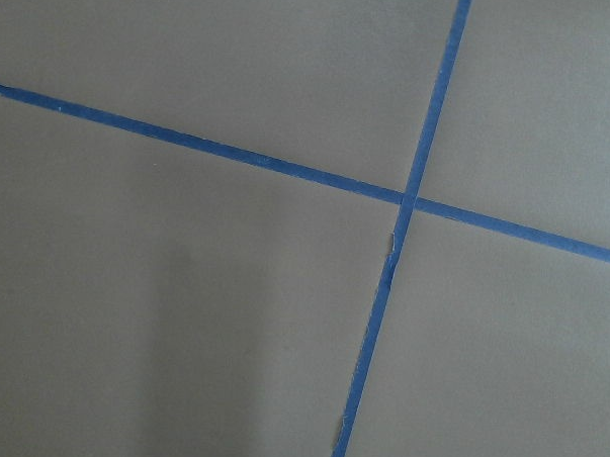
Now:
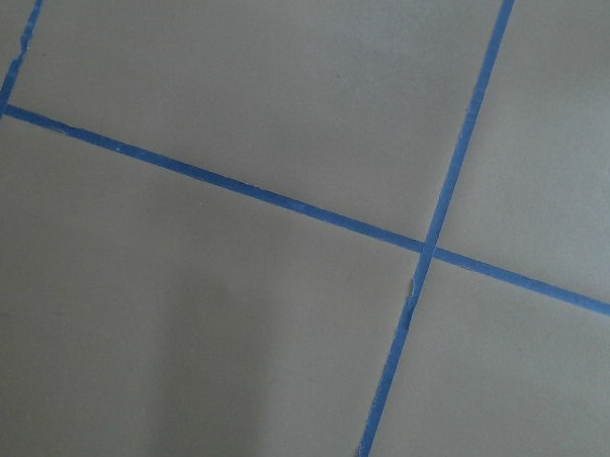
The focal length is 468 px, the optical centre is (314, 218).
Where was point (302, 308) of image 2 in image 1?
[274, 272]
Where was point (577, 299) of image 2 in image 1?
[575, 246]
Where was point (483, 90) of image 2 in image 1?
[463, 17]
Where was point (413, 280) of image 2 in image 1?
[393, 235]
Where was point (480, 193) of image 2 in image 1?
[464, 135]
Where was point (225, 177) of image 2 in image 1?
[180, 133]
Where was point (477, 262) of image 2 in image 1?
[464, 211]
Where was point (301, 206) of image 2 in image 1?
[266, 161]
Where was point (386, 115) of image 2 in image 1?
[356, 53]
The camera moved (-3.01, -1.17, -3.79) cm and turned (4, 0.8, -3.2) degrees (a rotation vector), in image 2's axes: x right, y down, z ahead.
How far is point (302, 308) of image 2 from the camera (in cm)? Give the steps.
In image 1: (274, 272)
Lens distortion: small
With the camera's turn undone = (274, 272) rotated by (-4, -0.8, 3.2) degrees = (263, 303)
Shift in x = 263 − 302 = -39 px
Pixels from centre = 263 − 314 = -51 px
Depth = (focal length × move right − pixels from centre × move ahead) ÷ shift = (468 × (-3.01) − (-51) × (-3.79)) ÷ (-39) = (-1408.68 − 193.29) ÷ (-39) = -1601.97 ÷ (-39) = 41.1 cm
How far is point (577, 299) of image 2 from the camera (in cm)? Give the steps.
In image 1: (575, 246)
Lens distortion: small
With the camera's turn undone = (575, 246) rotated by (-4, -0.8, 3.2) degrees = (566, 293)
Shift in x = 566 − 577 = -11 px
Pixels from centre = 566 − 314 = 252 px
Depth = (focal length × move right − pixels from centre × move ahead) ÷ shift = (468 × (-3.01) − 252 × (-3.79)) ÷ (-11) = (-1408.68 − (-955.08)) ÷ (-11) = -453.6 ÷ (-11) = 41.2 cm
